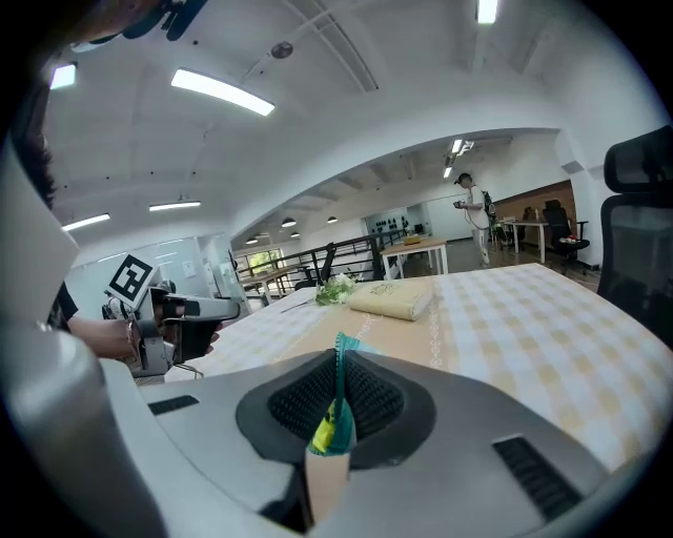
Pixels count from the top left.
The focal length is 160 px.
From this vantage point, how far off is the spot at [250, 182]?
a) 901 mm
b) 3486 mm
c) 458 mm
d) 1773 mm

b

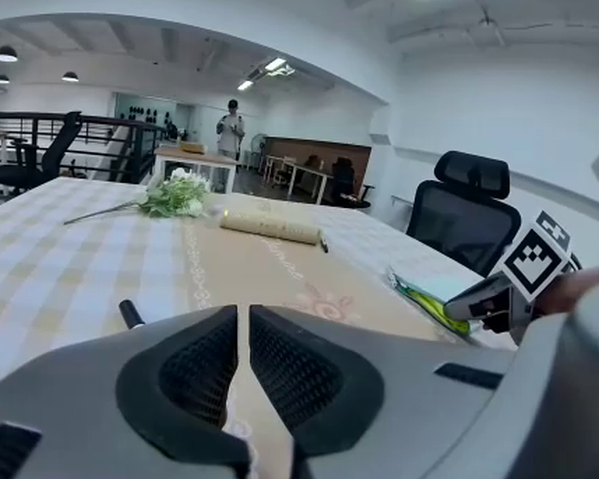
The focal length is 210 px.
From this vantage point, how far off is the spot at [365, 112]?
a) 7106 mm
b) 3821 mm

b

